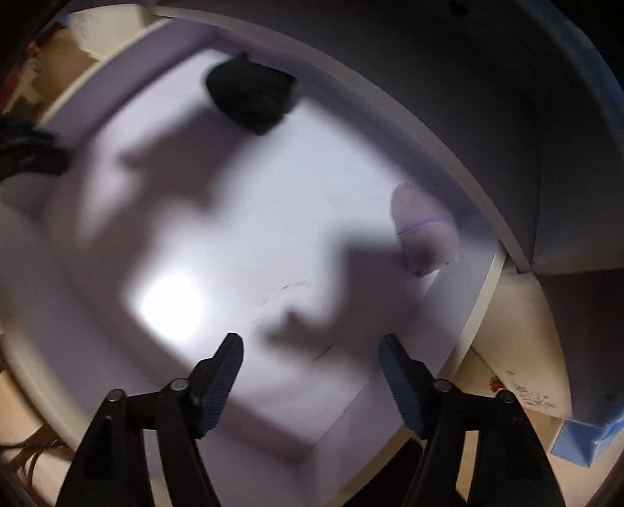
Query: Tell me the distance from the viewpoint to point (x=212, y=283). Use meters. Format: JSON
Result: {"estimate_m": 0.191}
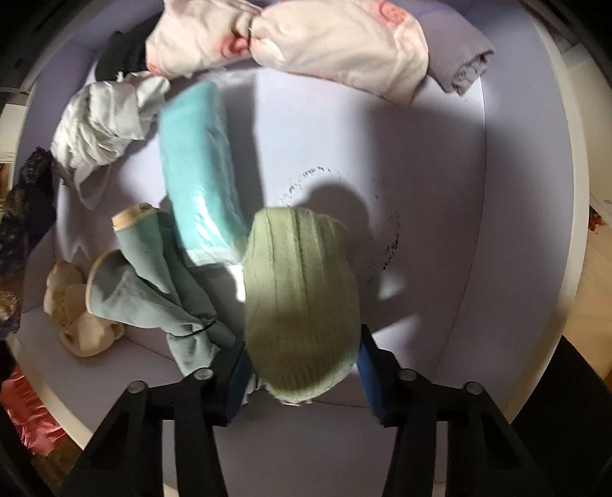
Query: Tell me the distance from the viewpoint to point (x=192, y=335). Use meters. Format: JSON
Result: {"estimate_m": 0.195}
